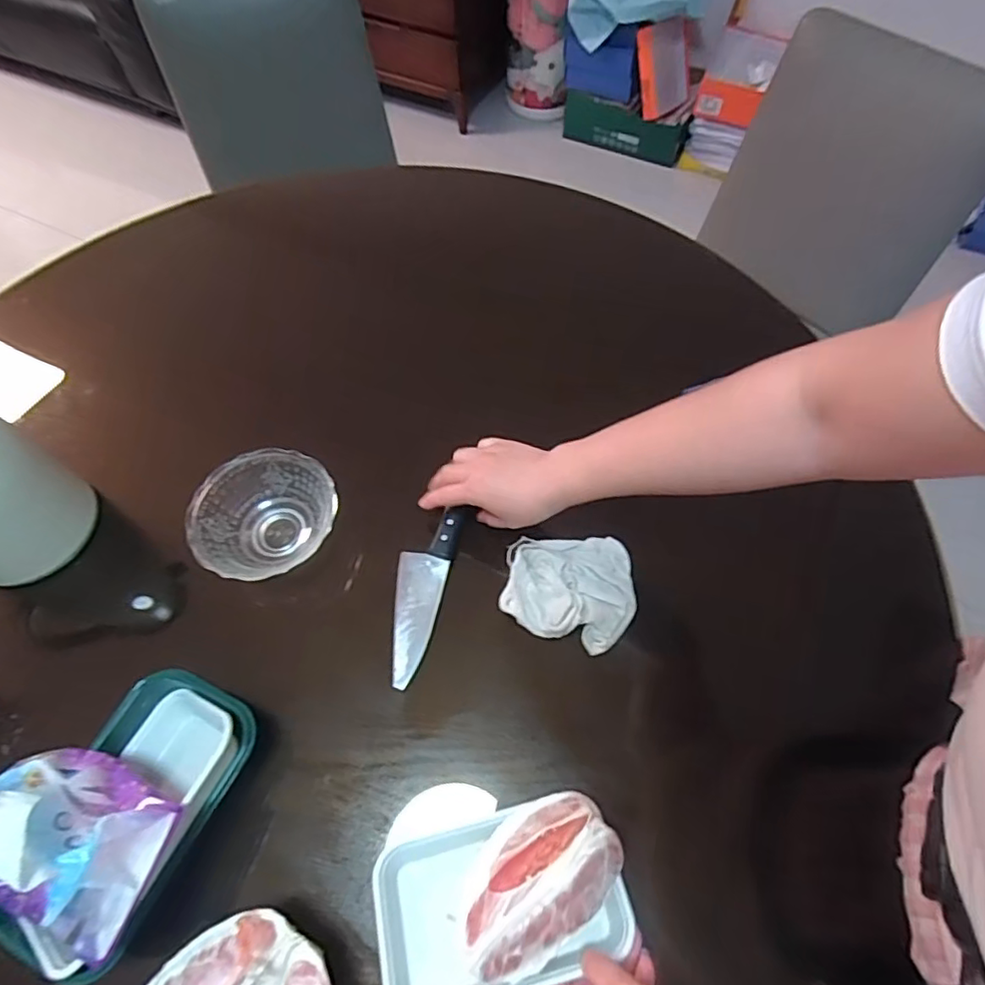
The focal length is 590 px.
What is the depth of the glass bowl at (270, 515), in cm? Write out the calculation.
Opposite edges: (185, 514), (337, 514)
Physical size: about 14.8 cm
Apparent size = 337 - 185 = 152 px
Distance = focal length * physical size / apparent size = 590 * 14.8 / 152 = 57.4 cm
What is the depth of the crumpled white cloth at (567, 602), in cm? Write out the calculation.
Opposite edges: (498, 602), (637, 602)
Physical size: about 13.0 cm
Apparent size = 637 - 498 = 139 px
Distance = focal length * physical size / apparent size = 590 * 13.0 / 139 = 55.2 cm
